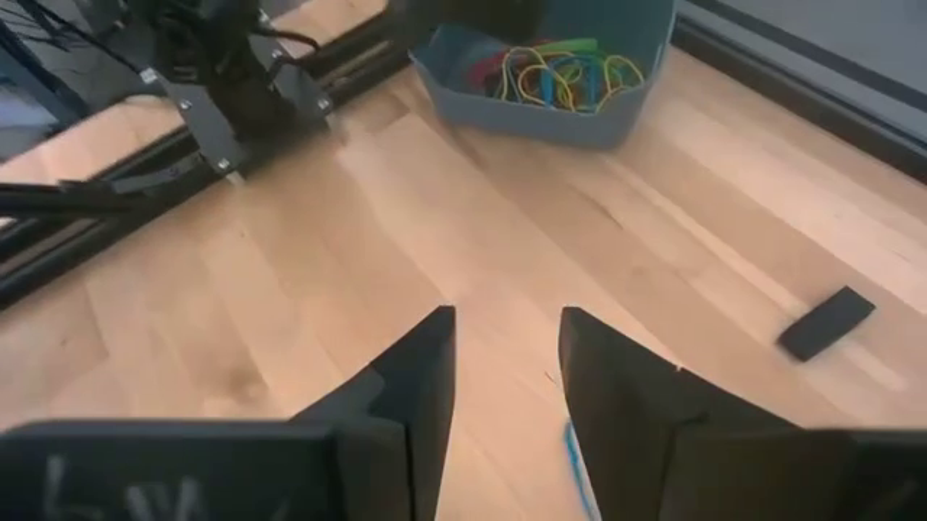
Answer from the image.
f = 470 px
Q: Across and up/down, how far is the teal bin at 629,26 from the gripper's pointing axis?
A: Right 0.141 m, up 0.104 m.
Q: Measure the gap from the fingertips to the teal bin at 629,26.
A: 0.416 m.
